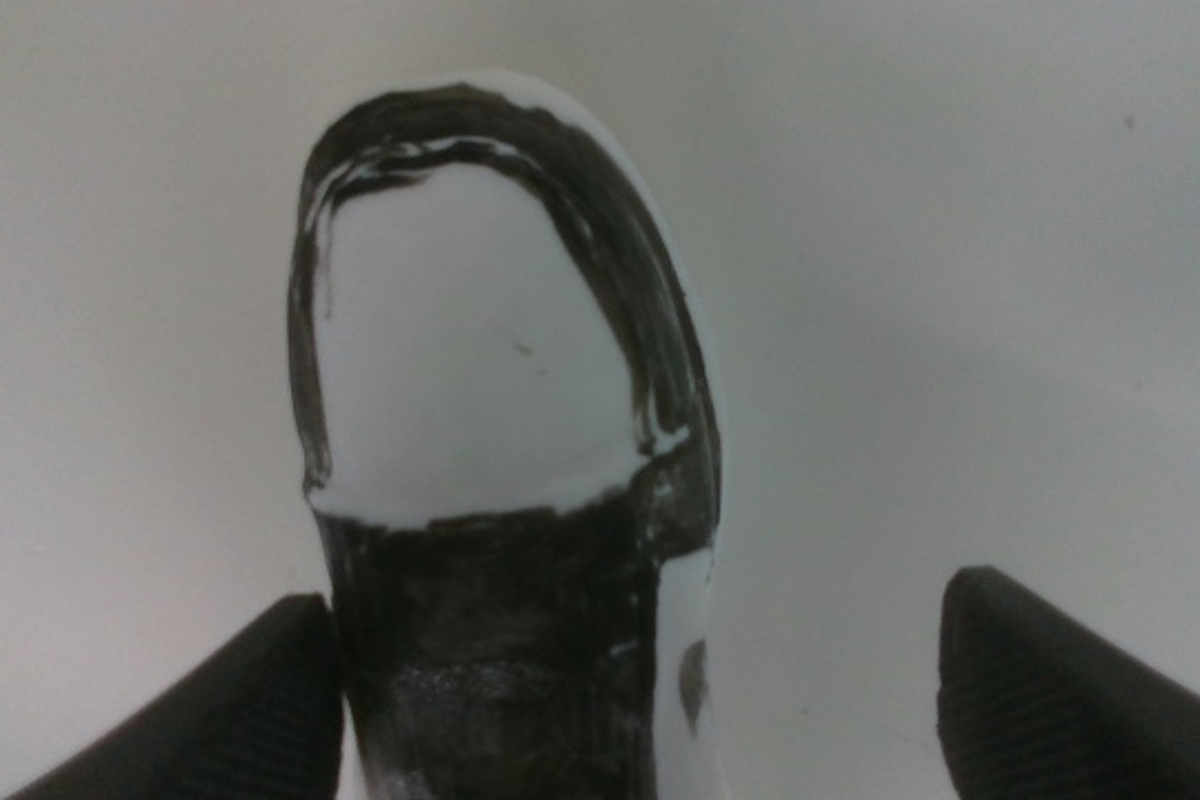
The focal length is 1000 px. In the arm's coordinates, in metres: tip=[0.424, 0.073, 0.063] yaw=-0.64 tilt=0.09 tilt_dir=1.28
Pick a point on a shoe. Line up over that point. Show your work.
Shoe: at (518, 534)
Going straight down, the gripper lands at: (658, 646)
Error right in the picture ≈ -0.013 m
Error up in the picture ≈ 0.021 m
Picture right, in the arm's axes = (cos(yaw), sin(yaw)) = (cos(-0.64), sin(-0.64)) = (0.802, -0.597)
Picture up, in the arm's axes = (-sin(yaw), cos(yaw)) = (0.597, 0.802)
Move = error right * picture right + error up * picture up = -0.013 * (0.802, -0.597) + 0.021 * (0.597, 0.802) = (0.002, 0.025) m
New position = tip + move = (0.424, 0.073) + (0.002, 0.025) = (0.426, 0.098) m
Length of the move = sqrt(0.002^2 + 0.025^2) = 0.025 m
Lined up to begin with (within 0.02 m)? 0.025 >= 0.02, so no
